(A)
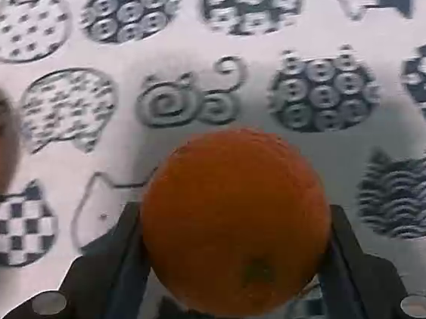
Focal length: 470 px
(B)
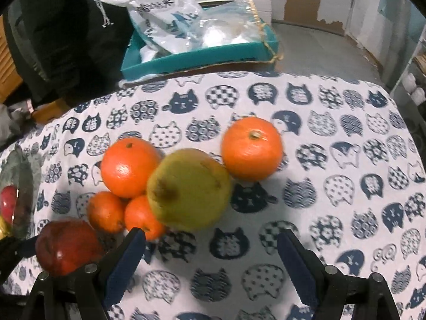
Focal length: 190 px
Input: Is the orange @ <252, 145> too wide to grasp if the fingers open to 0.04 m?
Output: yes
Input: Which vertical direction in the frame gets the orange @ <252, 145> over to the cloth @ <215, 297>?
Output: down
